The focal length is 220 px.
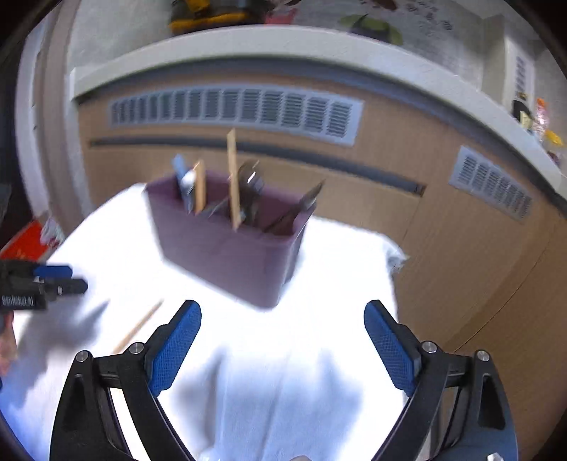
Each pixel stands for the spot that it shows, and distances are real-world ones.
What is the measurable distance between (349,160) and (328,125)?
6.9cm

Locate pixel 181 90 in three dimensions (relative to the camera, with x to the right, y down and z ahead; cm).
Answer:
(-19.0, -28.6, 30.9)

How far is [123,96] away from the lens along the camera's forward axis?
1.058 feet

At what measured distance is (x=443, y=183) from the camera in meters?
0.306

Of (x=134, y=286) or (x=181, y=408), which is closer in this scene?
(x=181, y=408)

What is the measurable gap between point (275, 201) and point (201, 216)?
0.086 metres

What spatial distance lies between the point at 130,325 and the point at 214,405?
125 mm

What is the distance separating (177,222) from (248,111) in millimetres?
236

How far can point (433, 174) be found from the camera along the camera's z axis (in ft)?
0.995

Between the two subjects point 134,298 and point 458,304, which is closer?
point 134,298

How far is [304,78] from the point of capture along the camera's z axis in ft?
0.891

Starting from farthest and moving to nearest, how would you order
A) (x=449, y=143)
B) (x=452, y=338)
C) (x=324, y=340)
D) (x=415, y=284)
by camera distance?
(x=452, y=338)
(x=415, y=284)
(x=449, y=143)
(x=324, y=340)

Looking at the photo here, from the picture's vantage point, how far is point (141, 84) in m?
0.306

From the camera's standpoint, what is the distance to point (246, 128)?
1.113 ft

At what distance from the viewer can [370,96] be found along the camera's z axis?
264 millimetres

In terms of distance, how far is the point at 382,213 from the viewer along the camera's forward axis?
37.3 centimetres

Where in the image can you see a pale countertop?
(283,46)

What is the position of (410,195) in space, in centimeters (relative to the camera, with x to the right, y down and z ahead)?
(23.3, -8.1, 34.0)
